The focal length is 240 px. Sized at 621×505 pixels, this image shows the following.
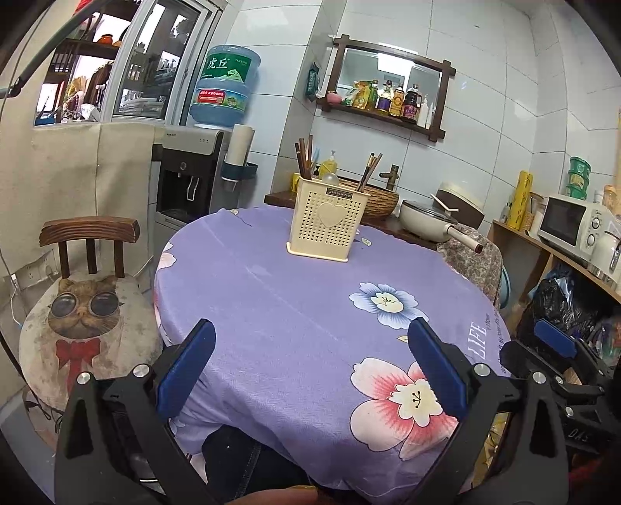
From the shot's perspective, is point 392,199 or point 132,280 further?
point 392,199

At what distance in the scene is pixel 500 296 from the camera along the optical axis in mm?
996

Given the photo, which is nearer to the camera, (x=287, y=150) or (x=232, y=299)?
(x=232, y=299)

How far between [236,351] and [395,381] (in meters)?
0.176

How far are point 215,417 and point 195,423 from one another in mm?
57

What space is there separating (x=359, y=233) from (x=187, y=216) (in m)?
0.757

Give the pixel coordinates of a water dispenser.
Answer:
(190, 183)

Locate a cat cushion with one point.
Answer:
(84, 311)

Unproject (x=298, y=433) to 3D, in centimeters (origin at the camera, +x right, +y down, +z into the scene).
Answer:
(-1.0, 15.8, 16.2)

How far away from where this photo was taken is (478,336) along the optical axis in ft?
1.042

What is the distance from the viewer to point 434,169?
1.230 m

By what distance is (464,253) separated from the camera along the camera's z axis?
87.2 cm

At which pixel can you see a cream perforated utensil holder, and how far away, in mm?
[327, 224], 477 mm

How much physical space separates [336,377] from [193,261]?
285 millimetres

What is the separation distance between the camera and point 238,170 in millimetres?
894

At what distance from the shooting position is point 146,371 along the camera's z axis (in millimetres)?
61

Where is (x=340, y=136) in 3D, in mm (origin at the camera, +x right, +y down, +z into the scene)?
(183, -688, 1311)

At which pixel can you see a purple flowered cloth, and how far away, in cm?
[295, 311], 31.5 cm

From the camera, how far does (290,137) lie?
1.107 m

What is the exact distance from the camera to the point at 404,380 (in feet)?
0.744

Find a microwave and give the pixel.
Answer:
[571, 223]

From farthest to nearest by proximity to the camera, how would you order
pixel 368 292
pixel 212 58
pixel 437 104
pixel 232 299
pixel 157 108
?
pixel 437 104, pixel 157 108, pixel 212 58, pixel 368 292, pixel 232 299
